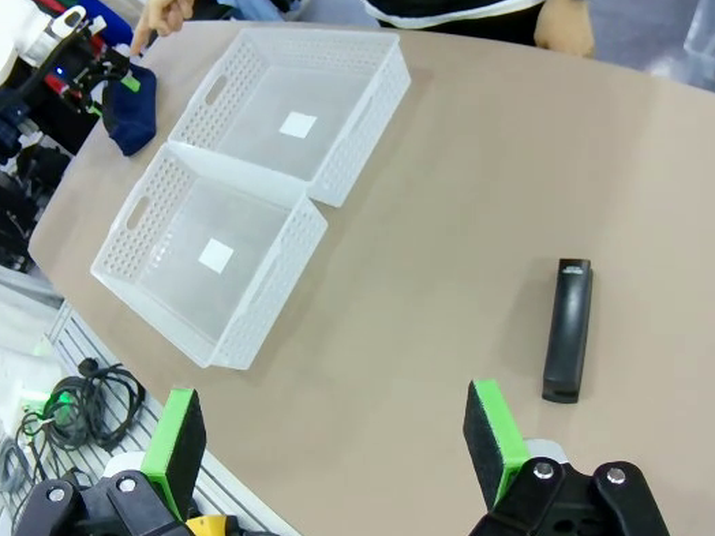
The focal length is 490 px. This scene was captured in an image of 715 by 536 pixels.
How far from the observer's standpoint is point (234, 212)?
2.089 ft

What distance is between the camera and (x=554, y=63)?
0.51 m

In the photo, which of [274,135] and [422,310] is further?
[274,135]

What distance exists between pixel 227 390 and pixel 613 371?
0.41 m

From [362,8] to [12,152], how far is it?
169.1cm

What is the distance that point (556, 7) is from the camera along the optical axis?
1.853ft

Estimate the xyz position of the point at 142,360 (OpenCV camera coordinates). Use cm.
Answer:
(-28.7, 12.6, 61.5)

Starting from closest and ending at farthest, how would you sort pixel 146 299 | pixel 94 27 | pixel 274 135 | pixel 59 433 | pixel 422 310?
pixel 422 310 < pixel 146 299 < pixel 274 135 < pixel 94 27 < pixel 59 433

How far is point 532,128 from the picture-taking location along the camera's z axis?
495mm

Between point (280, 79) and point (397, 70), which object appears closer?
point (397, 70)

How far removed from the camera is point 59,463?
77.6 centimetres

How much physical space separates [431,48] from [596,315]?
0.40m

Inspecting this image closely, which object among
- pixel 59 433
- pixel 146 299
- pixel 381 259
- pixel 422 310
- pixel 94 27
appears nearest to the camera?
pixel 422 310

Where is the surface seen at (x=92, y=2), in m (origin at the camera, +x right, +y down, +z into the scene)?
(-0.981, -0.998, 1.474)

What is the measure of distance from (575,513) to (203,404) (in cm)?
52.3

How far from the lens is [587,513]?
0.09 meters

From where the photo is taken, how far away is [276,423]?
0.50m

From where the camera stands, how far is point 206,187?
2.229 feet

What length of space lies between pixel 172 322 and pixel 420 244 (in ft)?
1.03

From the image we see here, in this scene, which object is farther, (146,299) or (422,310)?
(146,299)

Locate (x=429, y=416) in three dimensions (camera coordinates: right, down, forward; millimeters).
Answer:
(66, 136, 437)

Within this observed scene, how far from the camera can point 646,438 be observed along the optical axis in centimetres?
34.7

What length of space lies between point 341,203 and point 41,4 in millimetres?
1551
